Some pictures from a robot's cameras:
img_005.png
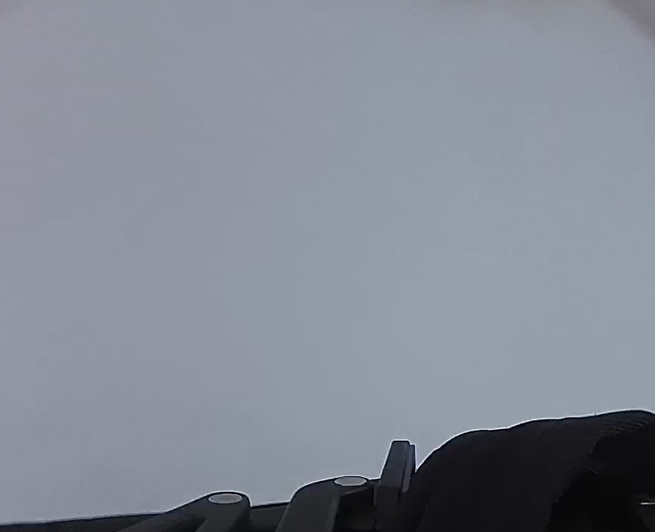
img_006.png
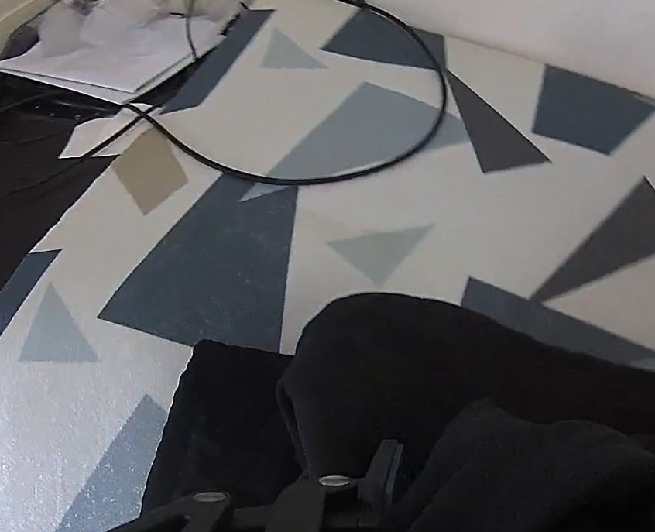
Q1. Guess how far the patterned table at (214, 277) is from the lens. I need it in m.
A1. roughly 0.319 meters

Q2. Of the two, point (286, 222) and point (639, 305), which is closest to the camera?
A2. point (639, 305)

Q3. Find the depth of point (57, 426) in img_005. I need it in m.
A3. roughly 0.534 meters

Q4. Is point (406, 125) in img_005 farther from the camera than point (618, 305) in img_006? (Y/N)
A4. Y

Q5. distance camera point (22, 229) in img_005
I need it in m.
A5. roughly 0.582 meters

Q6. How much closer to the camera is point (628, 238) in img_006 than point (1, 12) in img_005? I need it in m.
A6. 0.330 meters

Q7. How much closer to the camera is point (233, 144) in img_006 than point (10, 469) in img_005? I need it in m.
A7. 0.108 meters

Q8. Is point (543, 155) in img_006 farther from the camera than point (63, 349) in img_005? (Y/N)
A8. N

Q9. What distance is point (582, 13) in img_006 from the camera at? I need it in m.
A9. roughly 0.413 meters

